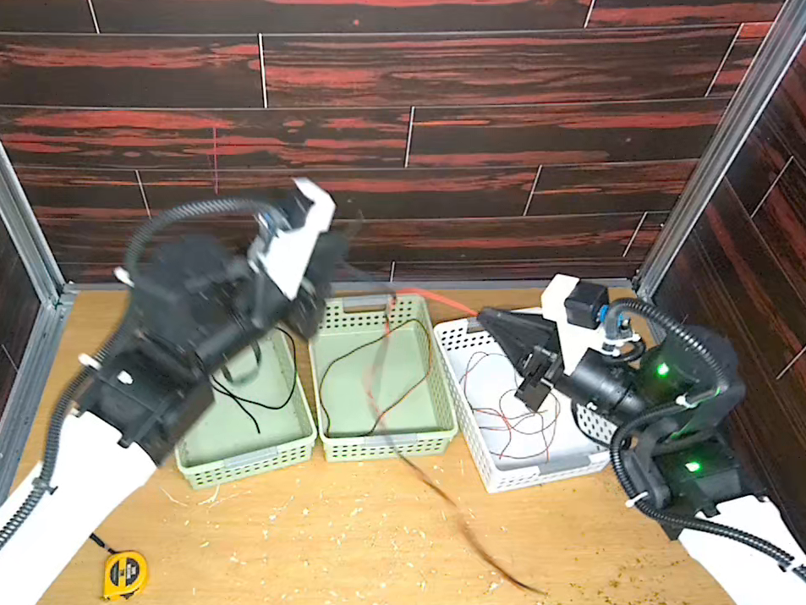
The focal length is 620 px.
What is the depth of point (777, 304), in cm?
90.8
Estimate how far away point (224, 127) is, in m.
0.971
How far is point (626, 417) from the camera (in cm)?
57.2
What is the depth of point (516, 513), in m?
0.929
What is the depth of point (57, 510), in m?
0.432
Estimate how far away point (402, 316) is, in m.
1.124
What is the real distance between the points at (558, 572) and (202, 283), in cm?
70.3
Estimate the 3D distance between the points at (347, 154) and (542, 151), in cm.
31.9
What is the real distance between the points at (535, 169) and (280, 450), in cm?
62.9
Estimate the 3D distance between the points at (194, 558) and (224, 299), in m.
0.550
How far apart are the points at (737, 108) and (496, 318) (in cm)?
65.0
